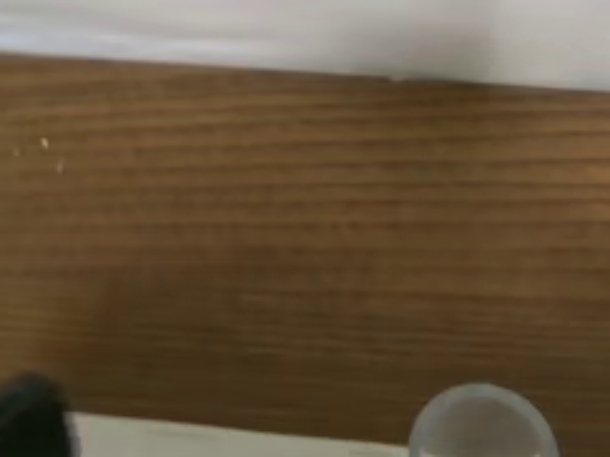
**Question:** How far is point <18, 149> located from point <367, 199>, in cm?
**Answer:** 12.0

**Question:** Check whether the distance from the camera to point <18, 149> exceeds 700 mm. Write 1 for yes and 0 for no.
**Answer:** 0

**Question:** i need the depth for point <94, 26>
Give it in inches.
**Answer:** 11.5

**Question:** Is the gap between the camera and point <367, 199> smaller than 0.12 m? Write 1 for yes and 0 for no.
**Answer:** 0

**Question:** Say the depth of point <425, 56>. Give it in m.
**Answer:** 0.277

